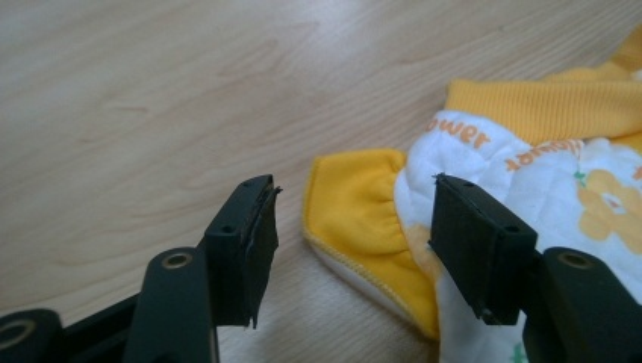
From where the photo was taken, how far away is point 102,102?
161 millimetres

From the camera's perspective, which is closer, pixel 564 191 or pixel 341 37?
pixel 564 191

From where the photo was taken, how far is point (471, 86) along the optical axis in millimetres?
119

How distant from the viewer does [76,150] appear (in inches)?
5.85

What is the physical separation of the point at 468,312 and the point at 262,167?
93 millimetres

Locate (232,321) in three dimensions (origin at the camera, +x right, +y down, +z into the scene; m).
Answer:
(-0.020, 0.031, 0.073)

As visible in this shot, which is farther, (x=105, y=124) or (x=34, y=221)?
(x=105, y=124)

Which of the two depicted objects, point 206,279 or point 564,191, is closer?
point 206,279

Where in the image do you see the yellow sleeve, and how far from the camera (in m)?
[356, 204], 0.122 m

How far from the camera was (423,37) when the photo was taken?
0.169 meters

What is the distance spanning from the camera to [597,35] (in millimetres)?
164

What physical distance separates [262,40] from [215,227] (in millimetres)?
134

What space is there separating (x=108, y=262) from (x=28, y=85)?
11.6 cm

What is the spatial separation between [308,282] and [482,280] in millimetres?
62

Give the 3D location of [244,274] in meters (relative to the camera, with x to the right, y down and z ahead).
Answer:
(-0.016, 0.020, 0.071)

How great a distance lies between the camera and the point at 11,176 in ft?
0.473

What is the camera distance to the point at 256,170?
139 millimetres

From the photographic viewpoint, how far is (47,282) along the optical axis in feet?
0.401
